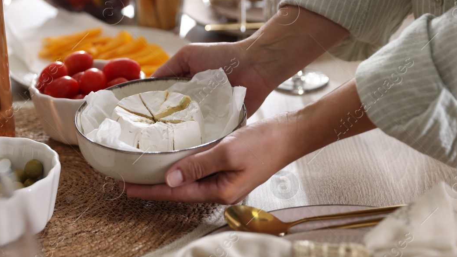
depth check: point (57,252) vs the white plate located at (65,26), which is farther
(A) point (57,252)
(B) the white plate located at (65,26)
B
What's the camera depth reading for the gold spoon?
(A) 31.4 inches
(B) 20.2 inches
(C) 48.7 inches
A
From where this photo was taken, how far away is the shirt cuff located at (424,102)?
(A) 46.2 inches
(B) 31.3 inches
B
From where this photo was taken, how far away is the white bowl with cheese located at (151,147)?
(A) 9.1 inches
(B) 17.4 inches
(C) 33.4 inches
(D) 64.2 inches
C
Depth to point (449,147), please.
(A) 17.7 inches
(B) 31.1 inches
B
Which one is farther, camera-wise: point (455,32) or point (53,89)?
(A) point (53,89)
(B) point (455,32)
A
